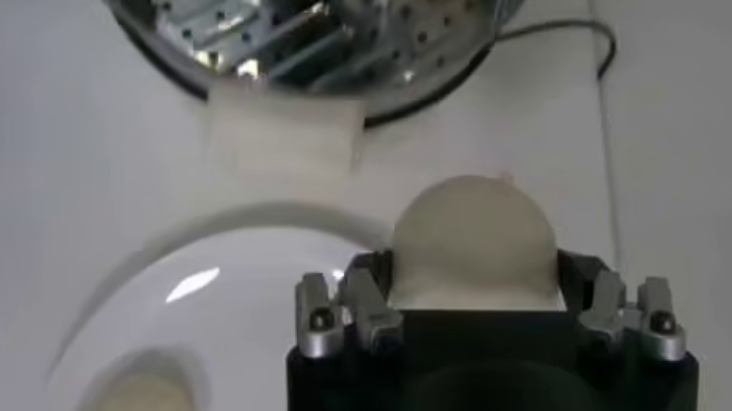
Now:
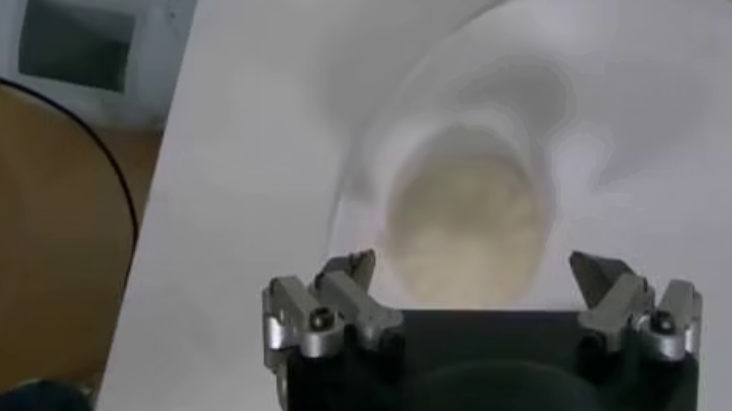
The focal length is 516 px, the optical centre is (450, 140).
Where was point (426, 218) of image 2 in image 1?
out of view
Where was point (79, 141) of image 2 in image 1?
out of view
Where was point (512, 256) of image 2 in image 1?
out of view
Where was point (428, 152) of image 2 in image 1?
[104, 383]
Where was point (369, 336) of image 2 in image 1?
on the gripper
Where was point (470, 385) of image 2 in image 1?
on the gripper
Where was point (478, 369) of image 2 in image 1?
on the gripper
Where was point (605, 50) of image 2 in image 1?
[229, 284]
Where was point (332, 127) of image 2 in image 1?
[28, 379]
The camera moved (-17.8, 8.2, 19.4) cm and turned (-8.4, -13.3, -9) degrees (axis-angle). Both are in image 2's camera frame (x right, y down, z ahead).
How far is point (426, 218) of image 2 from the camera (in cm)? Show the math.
Match in image 1: out of view, so can't triangulate
Depth ~ 27.8 cm
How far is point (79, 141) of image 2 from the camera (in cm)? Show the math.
Match in image 1: out of view, so can't triangulate
Depth ~ 96.4 cm
